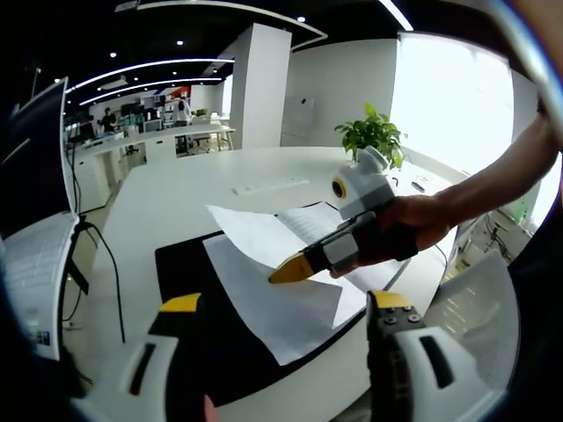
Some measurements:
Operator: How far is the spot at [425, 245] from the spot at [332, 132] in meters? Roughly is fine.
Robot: 3.1 m
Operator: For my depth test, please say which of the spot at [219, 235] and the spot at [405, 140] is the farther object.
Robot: the spot at [405, 140]
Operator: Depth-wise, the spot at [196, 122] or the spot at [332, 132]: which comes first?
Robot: the spot at [332, 132]
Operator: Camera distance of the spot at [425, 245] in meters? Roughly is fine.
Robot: 0.2 m
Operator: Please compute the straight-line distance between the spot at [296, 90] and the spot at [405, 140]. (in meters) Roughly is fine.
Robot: 2.4 m
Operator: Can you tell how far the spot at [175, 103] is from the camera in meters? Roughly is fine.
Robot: 3.3 m
